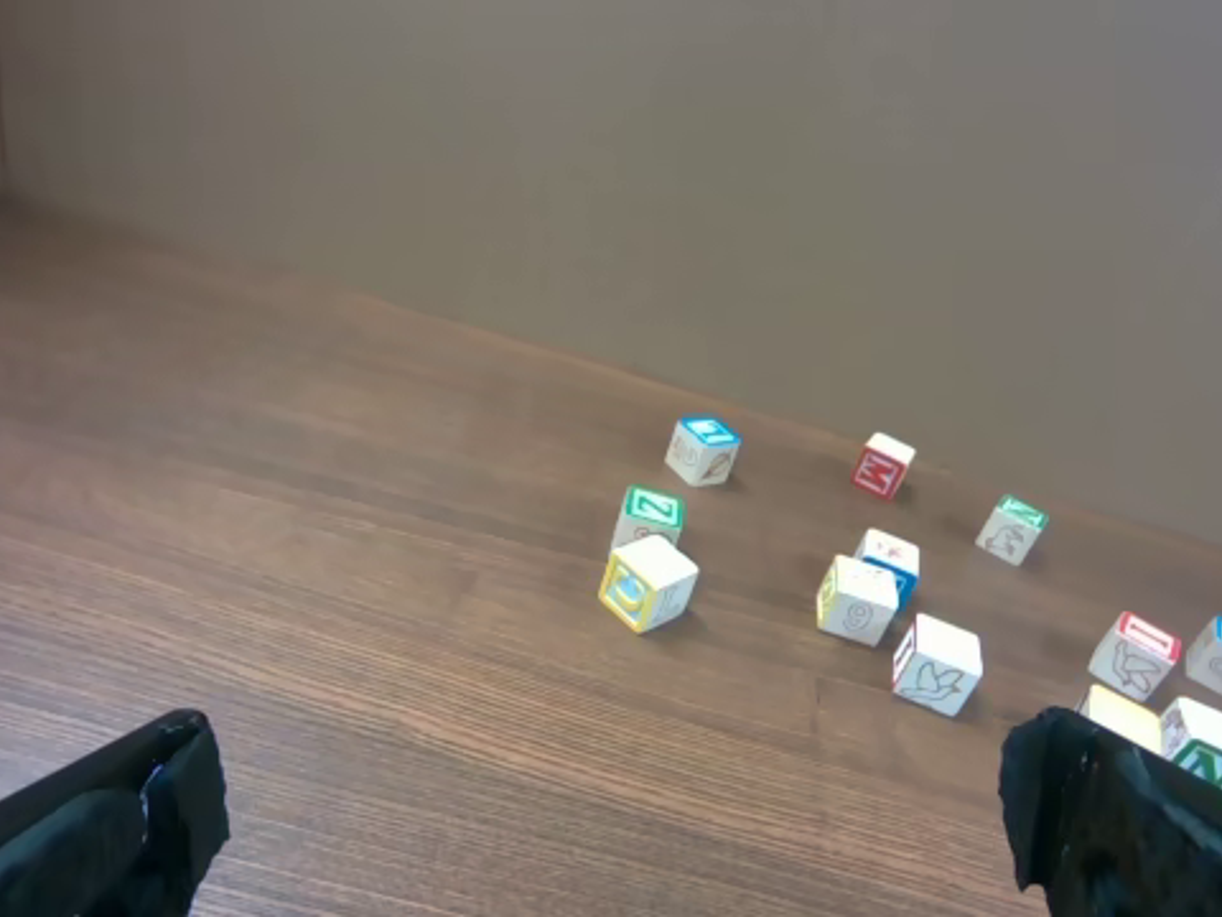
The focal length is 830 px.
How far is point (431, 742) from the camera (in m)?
0.299
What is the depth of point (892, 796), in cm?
33.2
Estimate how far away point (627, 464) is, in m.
0.510
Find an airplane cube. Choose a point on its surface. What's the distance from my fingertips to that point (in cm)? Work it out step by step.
Where the fingertips would meet: pixel (621, 753), depth ≈ 9.5 cm
Airplane cube: pixel (940, 650), depth ≈ 37.6 cm
Ahead = object depth - fingertip depth = 37.6 - 9.5 = 28.1 cm
Right of the fingertips ≈ 14.2 cm
Down from the fingertips ≈ 5.3 cm
Straight-line distance = sqrt(ahead^2 + right^2 + down^2) = sqrt(28.1^2 + 14.2^2 + 5.3^2) = 31.9 cm
